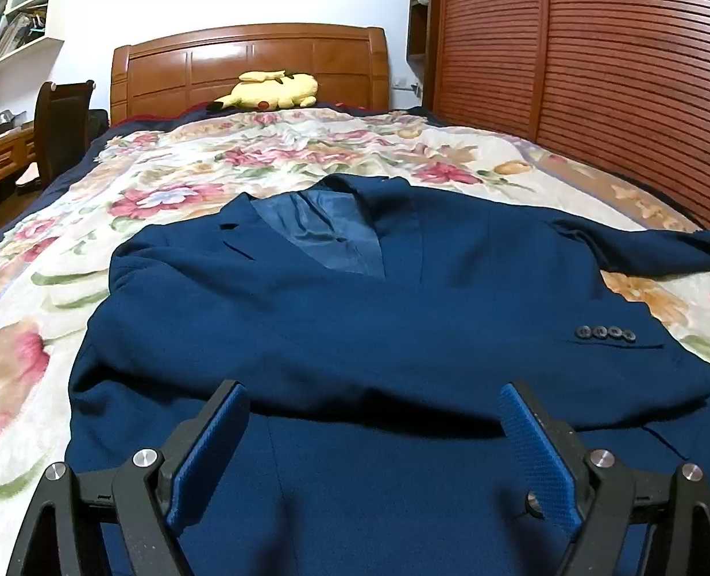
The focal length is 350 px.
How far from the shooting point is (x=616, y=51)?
53.0 cm

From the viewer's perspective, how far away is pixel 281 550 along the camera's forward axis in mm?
109

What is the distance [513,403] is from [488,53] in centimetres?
129.8

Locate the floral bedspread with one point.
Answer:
[26, 344]

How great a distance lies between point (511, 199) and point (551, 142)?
0.537m

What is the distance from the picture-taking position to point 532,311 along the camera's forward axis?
23.1 centimetres

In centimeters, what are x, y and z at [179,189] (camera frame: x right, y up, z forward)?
(-29.3, 16.4, 52.5)

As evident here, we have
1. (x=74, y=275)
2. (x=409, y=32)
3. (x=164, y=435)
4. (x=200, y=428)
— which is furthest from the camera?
(x=409, y=32)

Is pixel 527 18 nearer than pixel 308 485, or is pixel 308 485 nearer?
pixel 308 485

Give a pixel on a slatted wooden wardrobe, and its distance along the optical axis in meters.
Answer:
(612, 51), 0.541 meters

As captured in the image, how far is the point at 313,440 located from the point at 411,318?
4.21 inches

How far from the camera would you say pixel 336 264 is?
310mm

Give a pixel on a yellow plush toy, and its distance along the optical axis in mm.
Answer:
(273, 90), 1223 mm

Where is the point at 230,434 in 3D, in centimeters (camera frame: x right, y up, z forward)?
(-3.6, -4.2, 9.2)

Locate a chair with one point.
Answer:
(64, 126)

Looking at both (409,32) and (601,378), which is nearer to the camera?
(601,378)

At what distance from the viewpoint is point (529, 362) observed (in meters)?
0.190

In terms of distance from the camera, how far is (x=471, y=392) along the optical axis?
17.1 cm

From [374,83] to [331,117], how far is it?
1.770 feet

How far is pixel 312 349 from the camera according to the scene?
195 millimetres

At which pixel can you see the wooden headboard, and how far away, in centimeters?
(250, 57), 129.3 centimeters

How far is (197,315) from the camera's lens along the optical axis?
0.206m

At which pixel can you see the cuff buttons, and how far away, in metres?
(605,333), 0.202 metres
